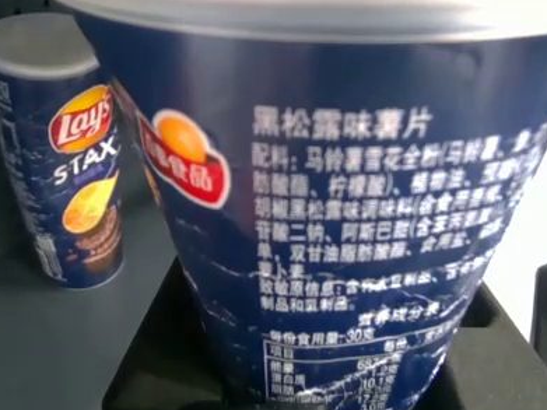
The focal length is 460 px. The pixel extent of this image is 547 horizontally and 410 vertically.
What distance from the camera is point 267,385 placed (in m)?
0.066

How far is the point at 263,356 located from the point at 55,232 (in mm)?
310

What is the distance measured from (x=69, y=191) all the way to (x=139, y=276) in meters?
0.116

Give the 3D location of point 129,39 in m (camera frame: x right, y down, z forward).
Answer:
(-0.012, -0.014, 0.040)

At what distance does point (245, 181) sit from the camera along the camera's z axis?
44mm

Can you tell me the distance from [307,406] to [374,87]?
0.048m

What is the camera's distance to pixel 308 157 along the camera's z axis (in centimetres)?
4.1

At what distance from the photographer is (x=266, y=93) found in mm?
37

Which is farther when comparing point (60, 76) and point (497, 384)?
point (60, 76)

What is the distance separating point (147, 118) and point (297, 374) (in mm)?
39

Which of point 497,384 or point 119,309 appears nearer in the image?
point 497,384

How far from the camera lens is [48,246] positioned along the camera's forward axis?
1.111 ft

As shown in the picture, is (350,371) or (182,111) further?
(350,371)

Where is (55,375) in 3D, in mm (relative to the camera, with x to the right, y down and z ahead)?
(-154, 121, 325)

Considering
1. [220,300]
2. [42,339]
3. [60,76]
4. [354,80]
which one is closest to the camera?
[354,80]

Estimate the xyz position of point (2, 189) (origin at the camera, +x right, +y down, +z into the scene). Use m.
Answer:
(-0.216, -0.012, 0.367)

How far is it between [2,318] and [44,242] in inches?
2.92

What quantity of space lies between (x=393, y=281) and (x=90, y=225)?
326 mm

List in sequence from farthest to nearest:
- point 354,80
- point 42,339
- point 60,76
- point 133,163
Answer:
point 133,163, point 42,339, point 60,76, point 354,80

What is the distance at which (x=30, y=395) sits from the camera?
31.2cm

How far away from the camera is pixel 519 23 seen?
0.034m

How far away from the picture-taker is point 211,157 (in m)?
0.043

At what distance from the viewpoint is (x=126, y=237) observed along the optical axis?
1.415ft
